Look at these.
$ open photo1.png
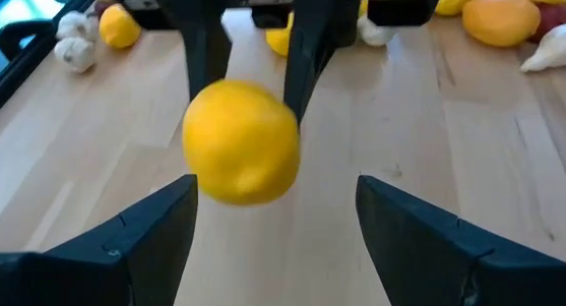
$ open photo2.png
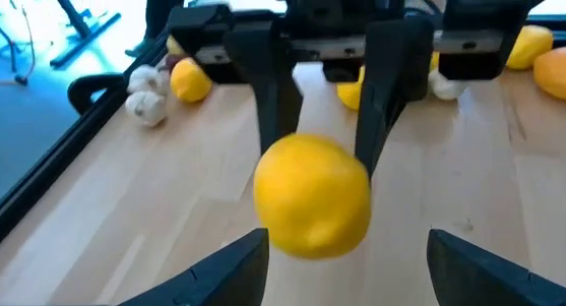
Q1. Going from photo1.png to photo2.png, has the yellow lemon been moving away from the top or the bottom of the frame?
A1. the top

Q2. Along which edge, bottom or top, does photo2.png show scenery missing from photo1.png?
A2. top

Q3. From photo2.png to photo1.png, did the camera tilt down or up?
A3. down

